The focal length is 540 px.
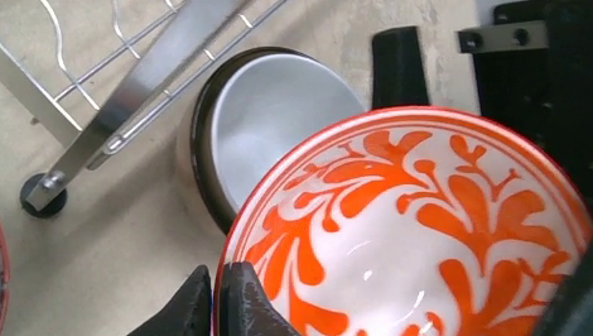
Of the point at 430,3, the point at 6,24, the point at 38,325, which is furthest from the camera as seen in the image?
the point at 430,3

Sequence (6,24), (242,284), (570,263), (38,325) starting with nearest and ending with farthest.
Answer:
(242,284) → (570,263) → (38,325) → (6,24)

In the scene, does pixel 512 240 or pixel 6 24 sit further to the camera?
pixel 6 24

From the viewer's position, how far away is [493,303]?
0.163 meters

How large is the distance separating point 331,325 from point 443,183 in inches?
2.10

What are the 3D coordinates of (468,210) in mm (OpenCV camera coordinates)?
(51, 13, 165)

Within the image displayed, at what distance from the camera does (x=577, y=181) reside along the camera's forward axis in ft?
0.569

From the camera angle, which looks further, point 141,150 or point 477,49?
point 141,150

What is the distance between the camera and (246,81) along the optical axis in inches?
11.82

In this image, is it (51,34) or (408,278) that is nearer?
(408,278)

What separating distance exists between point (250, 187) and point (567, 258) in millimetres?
211

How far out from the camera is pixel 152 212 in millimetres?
318

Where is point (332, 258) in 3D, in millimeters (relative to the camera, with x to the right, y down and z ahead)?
(11, 27, 165)

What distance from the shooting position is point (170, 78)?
14.3cm

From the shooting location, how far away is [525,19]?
0.188 m

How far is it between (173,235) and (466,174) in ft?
0.679

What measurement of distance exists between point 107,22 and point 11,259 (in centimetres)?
15.4

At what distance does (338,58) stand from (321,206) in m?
0.300

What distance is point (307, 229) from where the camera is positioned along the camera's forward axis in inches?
6.33

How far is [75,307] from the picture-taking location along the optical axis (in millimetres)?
280

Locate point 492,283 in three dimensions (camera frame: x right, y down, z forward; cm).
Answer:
(5.8, 3.4, 16.4)

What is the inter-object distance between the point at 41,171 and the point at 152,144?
6.8 cm

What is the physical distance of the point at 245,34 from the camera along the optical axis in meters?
0.384
